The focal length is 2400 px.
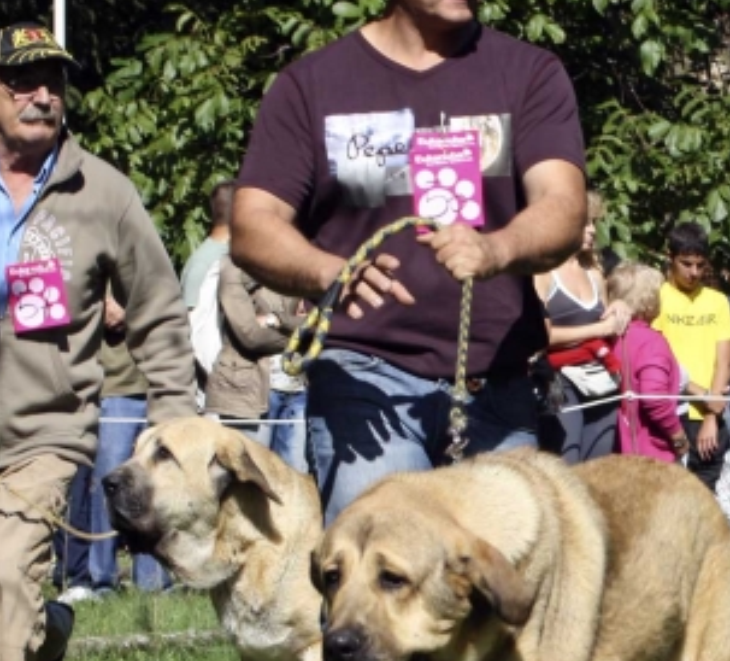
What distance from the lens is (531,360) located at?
6587 mm

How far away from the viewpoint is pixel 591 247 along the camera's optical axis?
11989mm

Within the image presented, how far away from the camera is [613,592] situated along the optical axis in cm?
576

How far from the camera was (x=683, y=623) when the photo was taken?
20.0 feet

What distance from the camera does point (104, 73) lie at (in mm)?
19434

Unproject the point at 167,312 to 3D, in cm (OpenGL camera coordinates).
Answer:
(-68, 6, -832)

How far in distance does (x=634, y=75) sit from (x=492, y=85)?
1206cm

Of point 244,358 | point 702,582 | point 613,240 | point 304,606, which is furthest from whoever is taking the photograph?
point 613,240

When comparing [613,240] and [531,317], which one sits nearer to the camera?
[531,317]

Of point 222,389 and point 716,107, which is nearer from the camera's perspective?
point 222,389

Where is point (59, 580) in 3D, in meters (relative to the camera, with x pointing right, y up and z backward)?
(-1.82, -1.49, -14.30)

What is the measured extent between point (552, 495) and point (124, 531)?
2559 mm

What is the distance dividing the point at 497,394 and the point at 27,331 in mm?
2322

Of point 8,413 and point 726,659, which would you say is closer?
point 726,659

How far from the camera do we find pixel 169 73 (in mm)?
17439

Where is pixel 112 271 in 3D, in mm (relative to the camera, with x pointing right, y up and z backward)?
(-867, 202, -8264)

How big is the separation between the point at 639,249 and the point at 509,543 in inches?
465

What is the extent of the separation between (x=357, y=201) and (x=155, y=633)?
19.0 feet

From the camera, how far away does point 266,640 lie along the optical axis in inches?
312

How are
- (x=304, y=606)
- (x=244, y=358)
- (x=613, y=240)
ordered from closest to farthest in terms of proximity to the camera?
(x=304, y=606) < (x=244, y=358) < (x=613, y=240)

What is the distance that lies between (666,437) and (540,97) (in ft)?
22.0

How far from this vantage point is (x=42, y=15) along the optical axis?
1945 centimetres

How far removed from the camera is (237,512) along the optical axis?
25.9 ft
